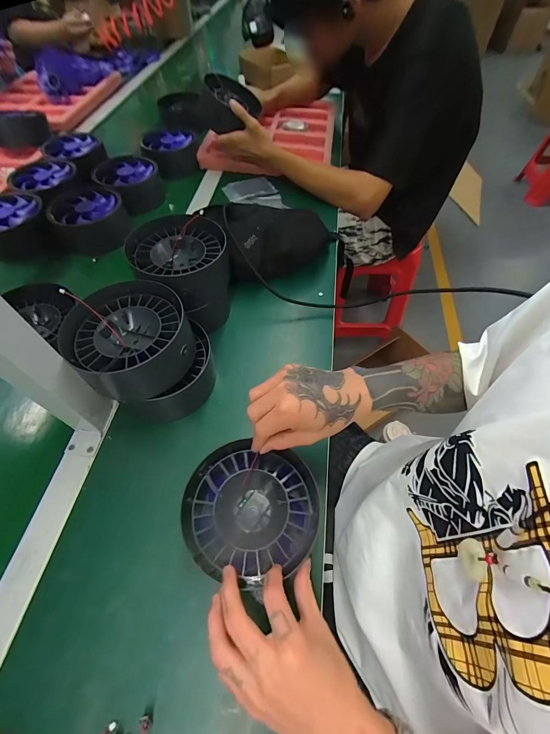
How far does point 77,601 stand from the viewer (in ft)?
1.081

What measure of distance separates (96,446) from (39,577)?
146 mm

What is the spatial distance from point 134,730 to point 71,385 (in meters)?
0.326

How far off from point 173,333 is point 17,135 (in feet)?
3.158

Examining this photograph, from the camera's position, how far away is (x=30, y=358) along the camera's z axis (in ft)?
1.032

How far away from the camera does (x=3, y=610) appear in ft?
1.065

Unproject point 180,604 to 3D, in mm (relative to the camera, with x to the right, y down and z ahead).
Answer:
(-97, 243, 323)

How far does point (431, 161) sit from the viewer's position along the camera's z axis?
0.862m

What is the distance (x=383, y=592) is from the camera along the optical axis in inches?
14.11

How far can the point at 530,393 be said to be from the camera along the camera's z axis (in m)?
0.243

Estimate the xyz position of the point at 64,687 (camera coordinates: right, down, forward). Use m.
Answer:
(-0.193, 0.293, 0.289)

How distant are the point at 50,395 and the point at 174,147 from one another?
73.6 cm

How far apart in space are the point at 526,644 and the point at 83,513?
42.6cm

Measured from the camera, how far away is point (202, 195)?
2.777 feet

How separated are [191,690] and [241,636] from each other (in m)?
0.117

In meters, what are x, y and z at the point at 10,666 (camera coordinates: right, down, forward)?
(-0.252, 0.285, 0.301)

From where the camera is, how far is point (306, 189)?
74.9 cm

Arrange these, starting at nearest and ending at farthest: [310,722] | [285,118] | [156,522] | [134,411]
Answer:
[310,722] < [156,522] < [134,411] < [285,118]

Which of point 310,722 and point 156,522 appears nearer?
point 310,722

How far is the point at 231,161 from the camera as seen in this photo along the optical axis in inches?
31.61

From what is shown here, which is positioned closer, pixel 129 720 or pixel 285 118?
pixel 129 720

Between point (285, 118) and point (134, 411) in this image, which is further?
point (285, 118)

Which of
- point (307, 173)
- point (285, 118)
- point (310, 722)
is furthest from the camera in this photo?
point (285, 118)
